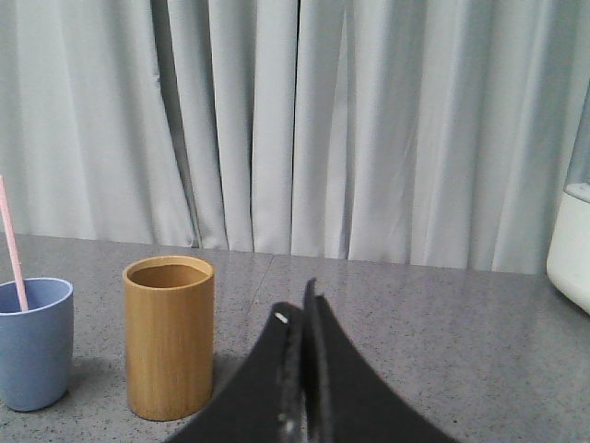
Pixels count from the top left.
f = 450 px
The actual distance between the surface at column 167, row 73 and the surface at column 255, row 197 is close to 26.7 cm.
The surface at column 39, row 315 appears at a camera distance of 39.3 cm.
The surface at column 401, row 275 and the surface at column 567, row 210 sit about 26.8 cm from each other.
Seen from the camera, the surface at column 335, row 204 lies at a depth of 83.7 cm.
